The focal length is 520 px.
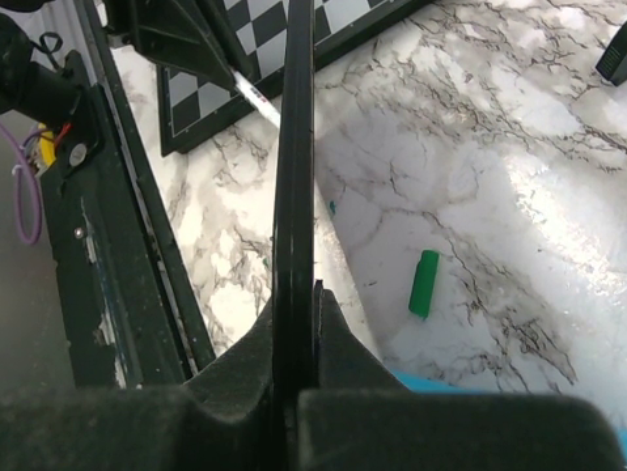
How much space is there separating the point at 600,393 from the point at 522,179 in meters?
0.128

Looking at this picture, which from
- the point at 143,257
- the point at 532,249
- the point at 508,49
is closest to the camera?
the point at 532,249

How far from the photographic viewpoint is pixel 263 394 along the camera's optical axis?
79mm

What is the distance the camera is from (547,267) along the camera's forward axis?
288mm

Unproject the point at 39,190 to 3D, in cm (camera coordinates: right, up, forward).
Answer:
(-33.9, 5.6, 64.2)

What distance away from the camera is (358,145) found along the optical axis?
387 millimetres

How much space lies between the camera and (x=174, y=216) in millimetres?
481

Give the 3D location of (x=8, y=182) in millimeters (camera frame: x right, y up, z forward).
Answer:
(-404, 70, 686)

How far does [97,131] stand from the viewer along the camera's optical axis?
1.924ft

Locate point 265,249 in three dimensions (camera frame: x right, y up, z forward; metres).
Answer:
(-0.038, -0.011, 0.408)

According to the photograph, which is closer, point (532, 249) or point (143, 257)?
point (532, 249)

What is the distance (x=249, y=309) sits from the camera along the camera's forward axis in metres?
0.398

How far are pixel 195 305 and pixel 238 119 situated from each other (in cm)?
16.9

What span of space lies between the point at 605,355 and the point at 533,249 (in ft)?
0.225

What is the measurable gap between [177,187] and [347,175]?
0.615ft

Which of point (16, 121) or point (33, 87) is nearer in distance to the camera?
point (33, 87)

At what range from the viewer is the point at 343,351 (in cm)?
9.7

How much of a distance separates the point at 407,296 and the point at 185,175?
26.0 cm

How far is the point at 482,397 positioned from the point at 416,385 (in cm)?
26.9

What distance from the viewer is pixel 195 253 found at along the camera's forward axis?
17.73 inches

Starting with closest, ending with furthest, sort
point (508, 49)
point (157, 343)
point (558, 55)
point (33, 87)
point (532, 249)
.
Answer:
point (532, 249) → point (558, 55) → point (508, 49) → point (157, 343) → point (33, 87)

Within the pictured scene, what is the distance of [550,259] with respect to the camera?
0.945ft

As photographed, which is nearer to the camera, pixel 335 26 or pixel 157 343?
pixel 335 26
